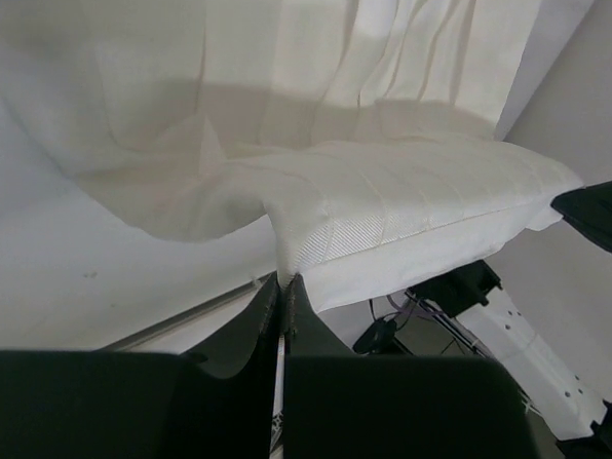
The distance of the surface at 211,31 from the surface at 576,429 is about 57.4 centimetres.
Taking depth into account, the surface at 249,13 and the surface at 80,180 are 12.1 centimetres apart.
From where the picture was taken, the surface at 68,79 is about 16.7 centimetres away.
